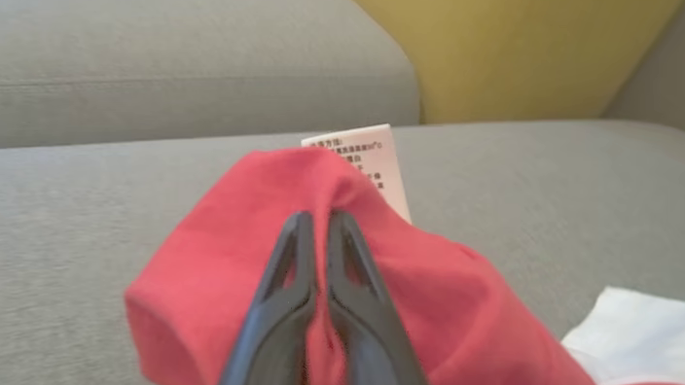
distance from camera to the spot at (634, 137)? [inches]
20.6 inches
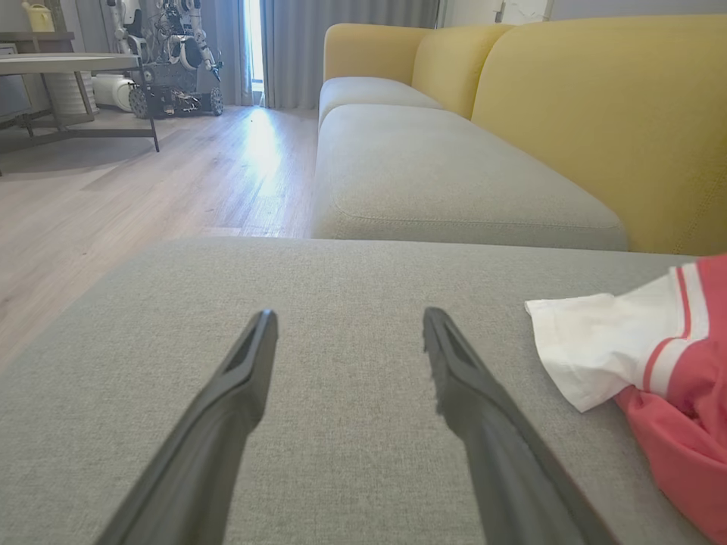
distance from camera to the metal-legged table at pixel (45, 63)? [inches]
57.2 inches
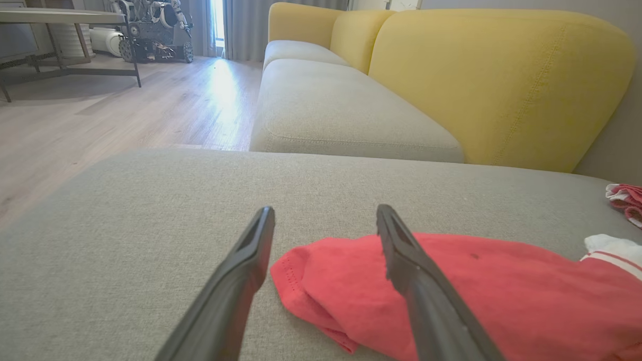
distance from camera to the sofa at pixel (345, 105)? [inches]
29.6 inches
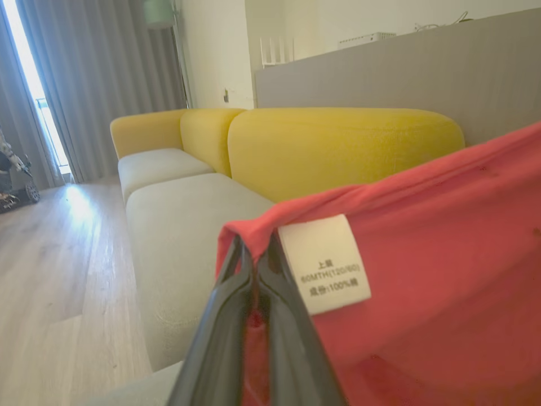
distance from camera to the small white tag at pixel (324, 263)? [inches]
3.8 inches
